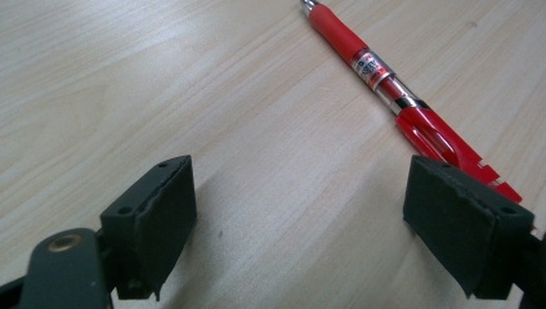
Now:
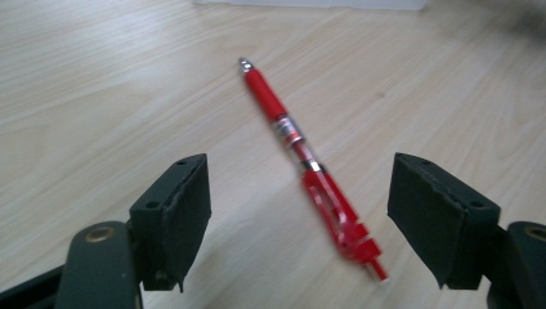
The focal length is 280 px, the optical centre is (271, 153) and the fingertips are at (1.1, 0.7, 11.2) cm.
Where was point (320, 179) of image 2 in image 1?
[421, 117]
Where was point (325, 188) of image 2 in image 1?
[429, 127]
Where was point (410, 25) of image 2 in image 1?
out of view
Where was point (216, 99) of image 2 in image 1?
[280, 44]
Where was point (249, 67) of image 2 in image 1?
[312, 5]
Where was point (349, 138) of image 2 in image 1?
[443, 73]
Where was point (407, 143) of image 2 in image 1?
[517, 75]
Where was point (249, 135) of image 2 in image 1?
[324, 79]
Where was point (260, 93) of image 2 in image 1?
[331, 31]
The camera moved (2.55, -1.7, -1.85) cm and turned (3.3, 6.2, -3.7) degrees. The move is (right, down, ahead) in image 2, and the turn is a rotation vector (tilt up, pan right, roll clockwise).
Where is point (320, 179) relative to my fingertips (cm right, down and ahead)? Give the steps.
Same point in image 1: (421, 117)
Lens distortion: small
Corrected for the turn = (421, 117) rotated by (-3.3, -6.2, 3.7) degrees = (385, 143)
Disparity in x = 385 - 320 = 65 px
Pixels from centre = 385 - 271 = 114 px
Depth = (focal length * move right - pixels from centre * move ahead) / disparity = (280 * 2.55 - 114 * (-1.85)) / 65 = (714 - (-210.9)) / 65 = 924.9 / 65 = 14.2 cm
Right of the camera = (x - centre x) * depth / focal length = (320 - 271) * 14.2 / 280 = 2.5 cm
Down from the camera = (y - centre y) * depth / focal length = (179 - 153) * 14.2 / 280 = 1.3 cm
Offset = (right, down, depth) - fingertips = (2.5, 1.3, 14.2) - (1.1, 0.7, 11.2) = (1.4, 0.6, 3.0) cm
If I closed now, would that point be between the fingertips? no
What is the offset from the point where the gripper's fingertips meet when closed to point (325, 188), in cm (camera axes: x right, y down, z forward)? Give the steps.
Same point in image 1: (429, 127)
Lens distortion: small
Corrected for the turn = (429, 127) rotated by (-3.3, -6.2, 3.7) degrees = (392, 153)
Disparity in x = 392 - 325 = 67 px
Pixels from centre = 392 - 271 = 121 px
Depth = (focal length * move right - pixels from centre * move ahead) / disparity = (280 * 2.55 - 121 * (-1.85)) / 67 = (714 - (-223.85)) / 67 = 937.85 / 67 = 14.0 cm
Right of the camera = (x - centre x) * depth / focal length = (325 - 271) * 14.0 / 280 = 2.7 cm
Down from the camera = (y - centre y) * depth / focal length = (188 - 153) * 14.0 / 280 = 1.8 cm
Offset = (right, down, depth) - fingertips = (2.7, 1.8, 14.0) - (1.1, 0.7, 11.2) = (1.6, 1.1, 2.8) cm
If I closed now, would that point be between the fingertips? no
